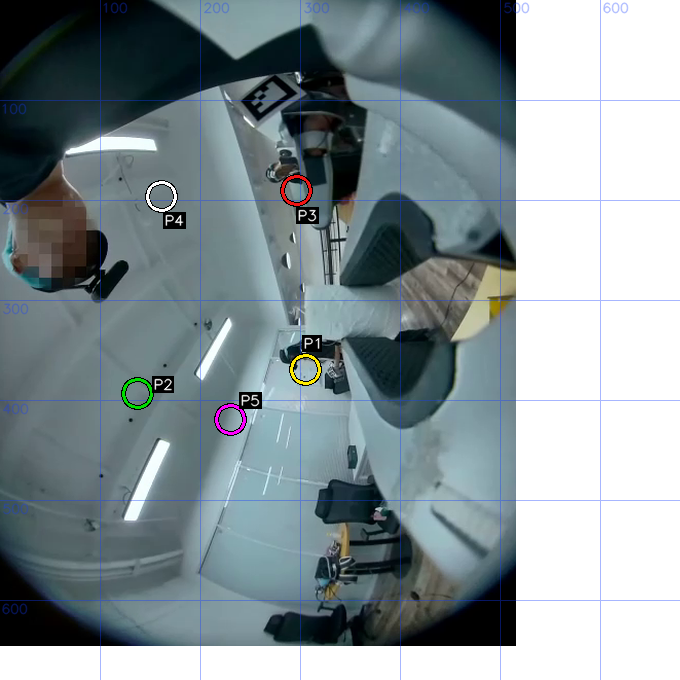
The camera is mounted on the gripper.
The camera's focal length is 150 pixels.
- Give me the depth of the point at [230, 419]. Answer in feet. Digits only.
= 8.3
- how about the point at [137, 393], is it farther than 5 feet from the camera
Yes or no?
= Yes.
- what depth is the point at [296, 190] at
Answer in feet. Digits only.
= 14.4
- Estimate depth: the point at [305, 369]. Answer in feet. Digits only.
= 9.3
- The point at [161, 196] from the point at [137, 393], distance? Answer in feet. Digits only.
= 10.9
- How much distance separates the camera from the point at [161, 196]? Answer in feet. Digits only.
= 6.8
